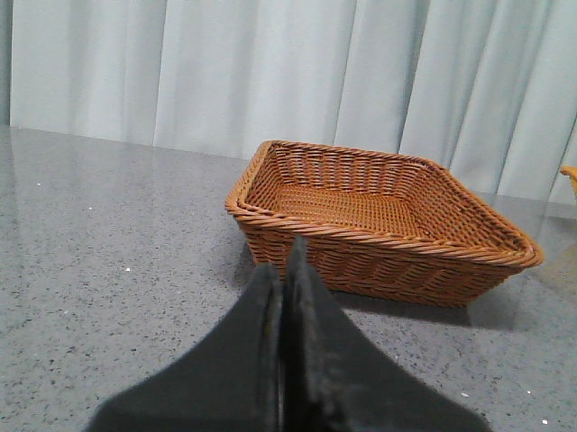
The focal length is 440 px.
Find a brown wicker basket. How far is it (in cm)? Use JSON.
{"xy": [401, 224], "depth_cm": 52.1}
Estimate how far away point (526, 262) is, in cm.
31.2
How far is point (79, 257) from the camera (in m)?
0.362
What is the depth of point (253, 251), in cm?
34.4
